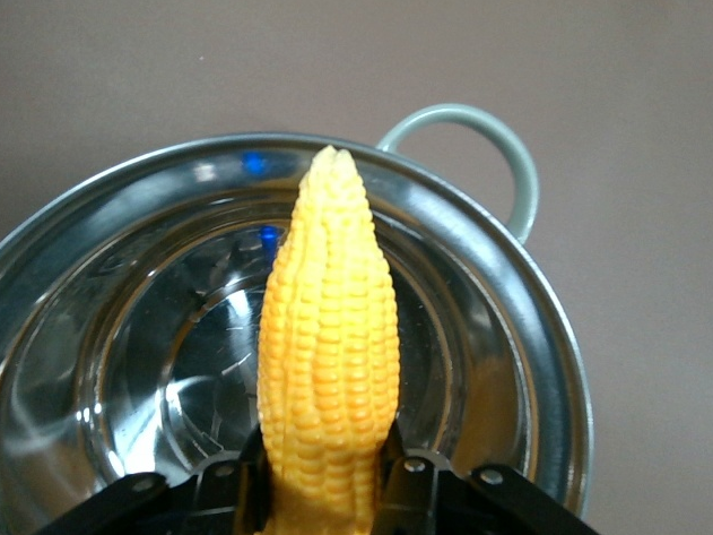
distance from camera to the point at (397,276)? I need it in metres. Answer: 0.209 metres.
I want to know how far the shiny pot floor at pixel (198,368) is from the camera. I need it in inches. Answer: 9.4 inches.
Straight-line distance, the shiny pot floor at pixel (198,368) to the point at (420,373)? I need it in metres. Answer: 0.120 metres.
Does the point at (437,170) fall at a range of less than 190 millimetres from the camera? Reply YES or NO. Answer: NO.
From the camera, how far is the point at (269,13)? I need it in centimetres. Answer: 27.3 centimetres.
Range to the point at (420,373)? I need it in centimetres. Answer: 22.7 centimetres.
